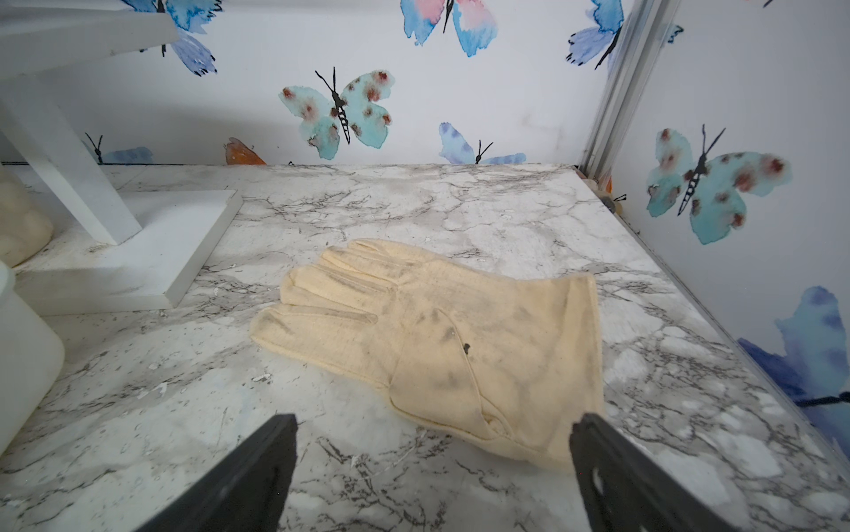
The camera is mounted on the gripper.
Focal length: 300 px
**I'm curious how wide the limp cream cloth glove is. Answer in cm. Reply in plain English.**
12.9 centimetres or so.

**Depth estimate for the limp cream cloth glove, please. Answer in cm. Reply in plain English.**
20.8 centimetres from the camera.

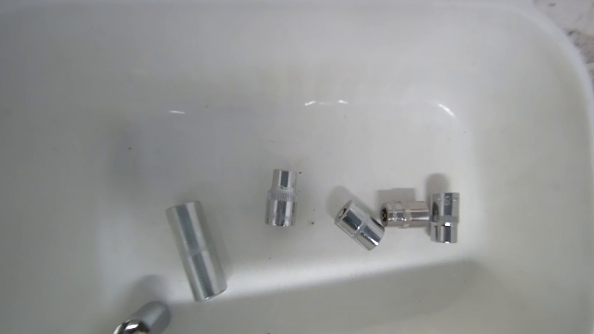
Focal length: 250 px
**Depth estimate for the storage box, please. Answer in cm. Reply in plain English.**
10.8 centimetres from the camera.

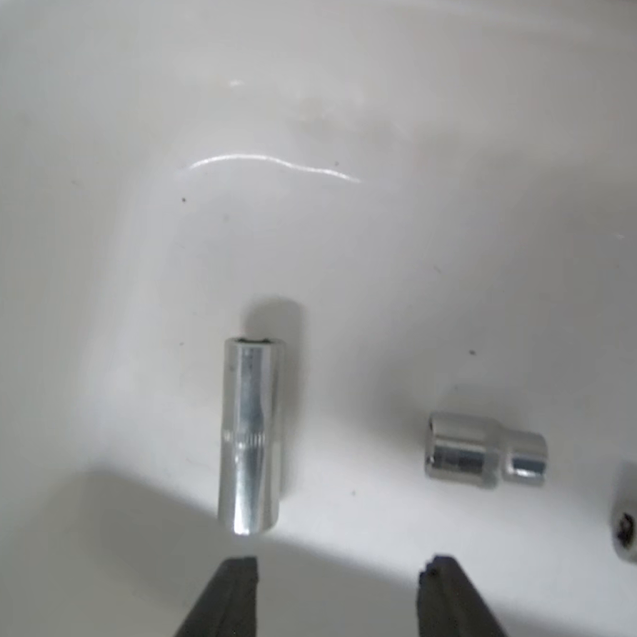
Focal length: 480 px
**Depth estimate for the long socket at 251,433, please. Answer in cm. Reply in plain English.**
13.6 centimetres from the camera.

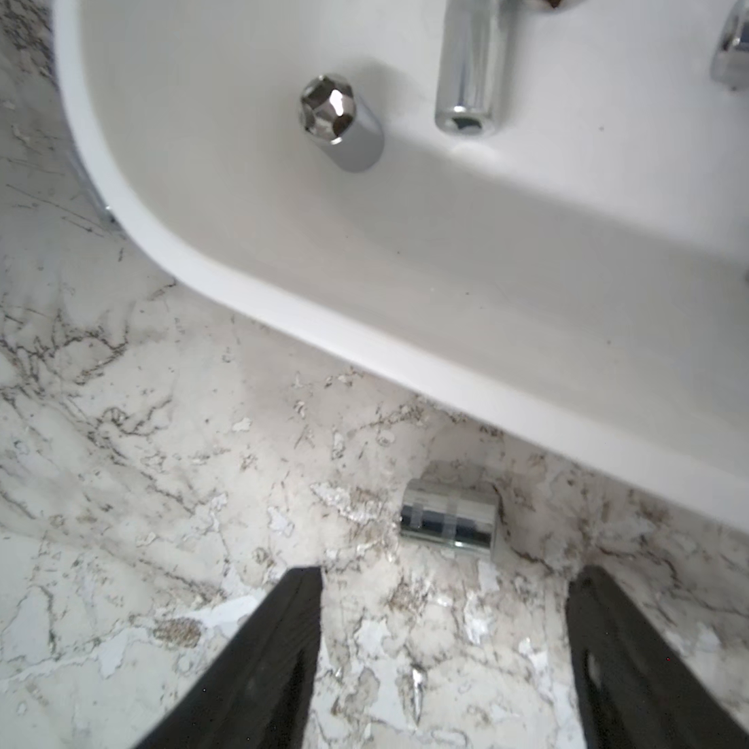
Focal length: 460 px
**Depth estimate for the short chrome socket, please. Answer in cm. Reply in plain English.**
11.6 centimetres from the camera.

